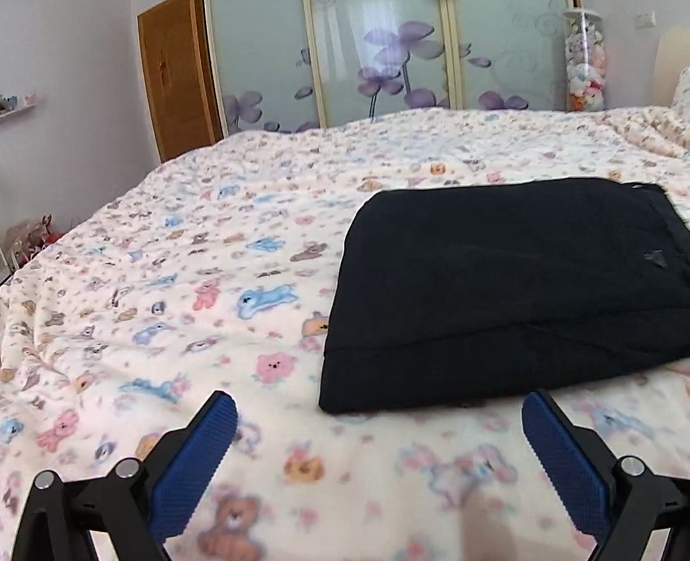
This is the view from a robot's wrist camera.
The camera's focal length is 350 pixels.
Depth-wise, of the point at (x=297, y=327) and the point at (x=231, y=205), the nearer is the point at (x=297, y=327).
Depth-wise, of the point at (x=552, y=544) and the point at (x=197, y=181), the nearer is the point at (x=552, y=544).
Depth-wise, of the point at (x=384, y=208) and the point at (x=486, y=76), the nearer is the point at (x=384, y=208).
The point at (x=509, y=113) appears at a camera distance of 98.7 cm.
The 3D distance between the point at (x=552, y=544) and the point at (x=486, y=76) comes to 228.0 cm.
